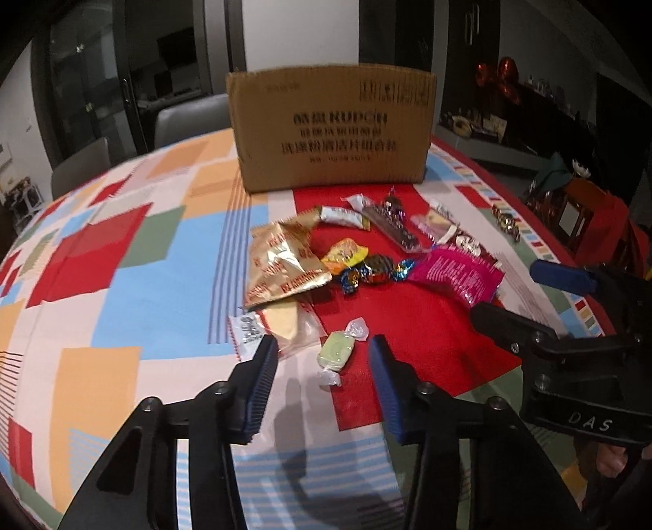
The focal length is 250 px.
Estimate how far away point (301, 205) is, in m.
0.270
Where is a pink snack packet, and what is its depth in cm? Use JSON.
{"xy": [449, 269], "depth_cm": 16.9}
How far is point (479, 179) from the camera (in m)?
0.332
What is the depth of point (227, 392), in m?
0.074
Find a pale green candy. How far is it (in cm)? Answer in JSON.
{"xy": [336, 350], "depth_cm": 14.7}
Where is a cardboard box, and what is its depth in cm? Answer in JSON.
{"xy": [306, 126], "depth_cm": 23.1}
